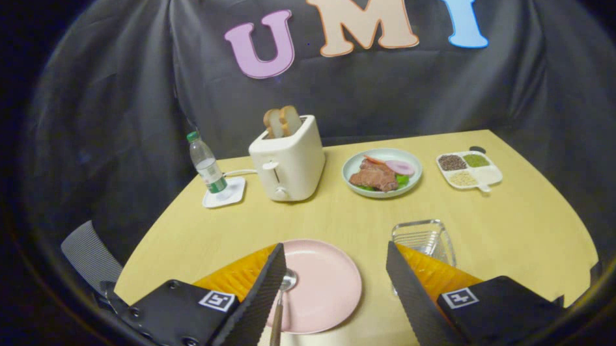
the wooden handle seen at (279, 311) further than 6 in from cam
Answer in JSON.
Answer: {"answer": true}
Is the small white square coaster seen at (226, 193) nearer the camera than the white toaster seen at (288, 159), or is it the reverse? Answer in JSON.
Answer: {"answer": "white toaster"}
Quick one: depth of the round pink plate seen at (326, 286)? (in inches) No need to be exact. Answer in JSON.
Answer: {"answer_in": 12}
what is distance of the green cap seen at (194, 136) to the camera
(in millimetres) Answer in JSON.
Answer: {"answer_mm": 501}
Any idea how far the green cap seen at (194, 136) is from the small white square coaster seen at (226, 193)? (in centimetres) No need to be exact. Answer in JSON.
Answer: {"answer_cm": 21}
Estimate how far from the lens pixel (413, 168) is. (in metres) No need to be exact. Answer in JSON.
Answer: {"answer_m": 0.50}
